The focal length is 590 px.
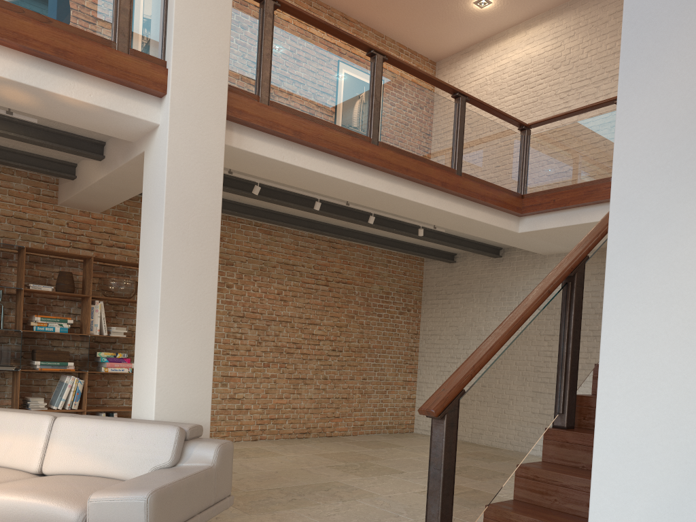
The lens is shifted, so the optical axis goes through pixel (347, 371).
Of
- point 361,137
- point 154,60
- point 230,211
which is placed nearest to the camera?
point 154,60

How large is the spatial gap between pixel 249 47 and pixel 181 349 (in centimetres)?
248

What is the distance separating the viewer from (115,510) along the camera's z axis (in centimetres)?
297

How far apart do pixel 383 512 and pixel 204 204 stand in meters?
2.79

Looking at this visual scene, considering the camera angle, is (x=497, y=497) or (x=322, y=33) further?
(x=322, y=33)

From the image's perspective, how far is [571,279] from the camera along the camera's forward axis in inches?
130

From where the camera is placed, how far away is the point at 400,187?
5.87 metres

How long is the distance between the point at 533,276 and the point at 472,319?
124cm

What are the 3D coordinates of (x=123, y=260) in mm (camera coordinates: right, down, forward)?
(-2663, -1313, 7023)

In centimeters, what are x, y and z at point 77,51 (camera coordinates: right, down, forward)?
(-175, -207, 385)

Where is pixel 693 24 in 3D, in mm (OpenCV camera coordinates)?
(893, -895, 1530)

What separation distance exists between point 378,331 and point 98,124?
590cm

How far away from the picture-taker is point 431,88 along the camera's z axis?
33.2 feet

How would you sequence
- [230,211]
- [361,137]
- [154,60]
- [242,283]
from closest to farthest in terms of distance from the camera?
[154,60]
[361,137]
[230,211]
[242,283]

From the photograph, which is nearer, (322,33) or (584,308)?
(584,308)

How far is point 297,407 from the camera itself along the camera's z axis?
873 centimetres

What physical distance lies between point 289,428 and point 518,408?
5886 millimetres

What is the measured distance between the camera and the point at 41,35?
3.71 metres

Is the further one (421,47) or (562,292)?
(421,47)

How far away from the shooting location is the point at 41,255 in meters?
6.46

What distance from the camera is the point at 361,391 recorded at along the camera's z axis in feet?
31.2

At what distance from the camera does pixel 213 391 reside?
7859mm

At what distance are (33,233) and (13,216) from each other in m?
0.24
